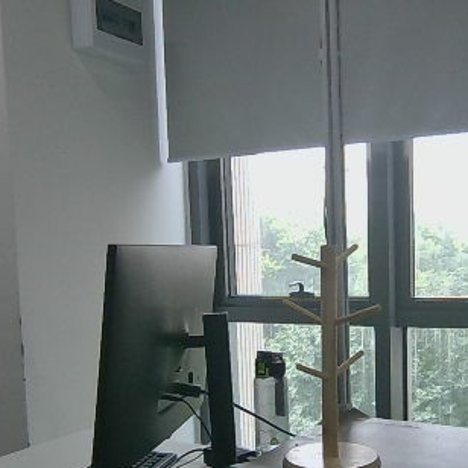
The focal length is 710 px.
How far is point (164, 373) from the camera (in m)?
1.115
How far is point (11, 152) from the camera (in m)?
2.247
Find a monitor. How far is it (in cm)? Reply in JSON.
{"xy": [157, 284], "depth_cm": 105.4}
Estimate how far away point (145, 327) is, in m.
1.018
